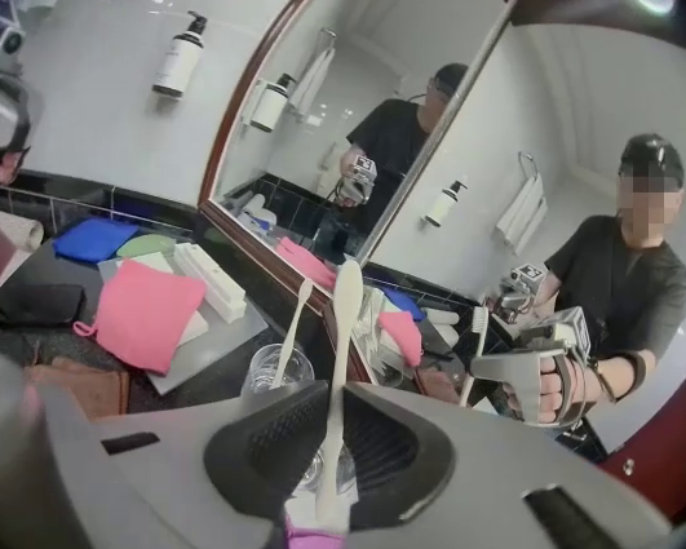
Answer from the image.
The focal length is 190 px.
What's the camera's distance to the toothbrush at (x=343, y=322)?

10.2 cm

How much farther from the camera is the surface at (x=500, y=339) than the cup at (x=274, y=368)?

90.5 cm

Estimate depth: the surface at (x=220, y=233).

37.0 cm

i need the depth for the surface at (x=372, y=260)

69.2 cm

Find the depth of the surface at (x=380, y=314).

48.0 cm

